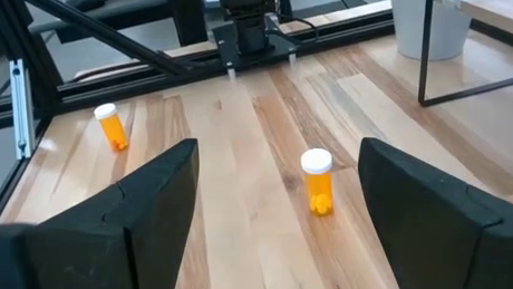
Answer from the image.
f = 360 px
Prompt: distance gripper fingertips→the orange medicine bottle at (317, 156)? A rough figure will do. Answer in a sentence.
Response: The Euclidean distance from the gripper fingertips to the orange medicine bottle at (317, 156) is 8 in.

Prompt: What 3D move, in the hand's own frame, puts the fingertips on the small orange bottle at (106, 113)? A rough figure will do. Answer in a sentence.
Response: In the gripper's own frame, the offset from the fingertips to the small orange bottle at (106, 113) is 7 in left, 5 in down and 13 in forward.

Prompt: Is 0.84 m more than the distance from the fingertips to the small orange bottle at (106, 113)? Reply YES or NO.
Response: YES

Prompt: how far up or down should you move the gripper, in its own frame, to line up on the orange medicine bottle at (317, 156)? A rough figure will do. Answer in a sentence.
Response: The up/down offset of the orange medicine bottle at (317, 156) from the tool axis, in the end effector's frame, is 4 in down.

